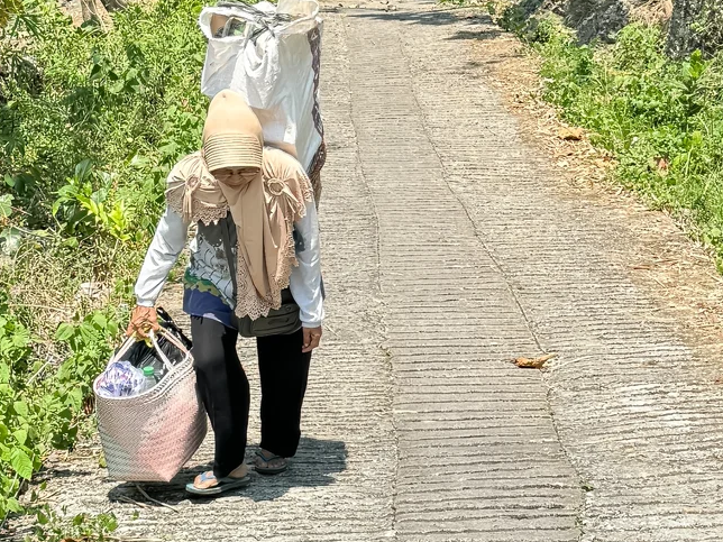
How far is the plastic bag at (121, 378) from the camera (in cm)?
513.7
